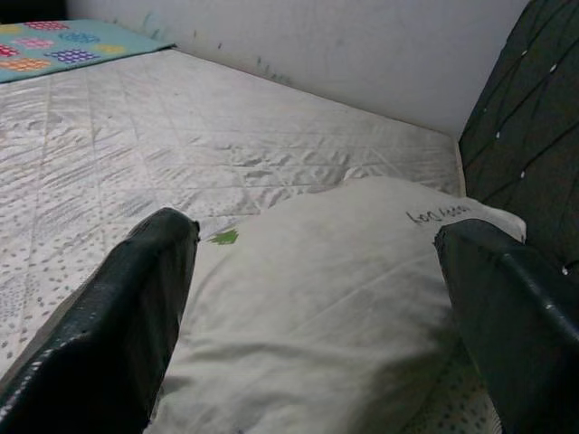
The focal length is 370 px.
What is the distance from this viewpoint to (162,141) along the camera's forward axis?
87.9 centimetres

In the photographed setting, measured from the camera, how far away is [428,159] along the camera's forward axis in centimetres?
110.1

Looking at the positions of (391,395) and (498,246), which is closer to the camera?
(498,246)

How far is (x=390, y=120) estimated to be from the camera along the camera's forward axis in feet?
4.33

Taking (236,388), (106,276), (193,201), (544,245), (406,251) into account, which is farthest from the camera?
(193,201)

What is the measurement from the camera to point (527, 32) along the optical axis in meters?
0.94

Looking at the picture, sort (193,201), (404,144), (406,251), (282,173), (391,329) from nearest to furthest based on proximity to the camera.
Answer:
(391,329) → (406,251) → (193,201) → (282,173) → (404,144)

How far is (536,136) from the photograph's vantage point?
0.67 meters

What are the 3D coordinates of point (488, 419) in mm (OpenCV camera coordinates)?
(243, 248, 452)

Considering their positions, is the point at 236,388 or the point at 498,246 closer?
the point at 498,246

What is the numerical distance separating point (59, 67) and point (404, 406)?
128.9 centimetres

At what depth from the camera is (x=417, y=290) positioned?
0.40 m

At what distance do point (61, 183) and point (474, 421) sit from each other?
0.74 metres

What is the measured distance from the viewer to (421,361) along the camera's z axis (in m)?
0.36

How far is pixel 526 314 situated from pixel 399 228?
1.361ft

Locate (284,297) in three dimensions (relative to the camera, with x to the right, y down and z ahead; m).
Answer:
(-0.004, 0.080, 0.362)

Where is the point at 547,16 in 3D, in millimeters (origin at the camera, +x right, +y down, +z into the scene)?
(591, -453, 847)

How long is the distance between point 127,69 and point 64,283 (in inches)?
38.14

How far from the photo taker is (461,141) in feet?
4.04

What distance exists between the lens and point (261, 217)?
494 mm

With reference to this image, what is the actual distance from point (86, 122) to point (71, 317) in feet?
3.18

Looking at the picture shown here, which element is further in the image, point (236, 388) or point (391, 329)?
point (391, 329)

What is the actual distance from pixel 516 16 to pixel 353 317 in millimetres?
1173
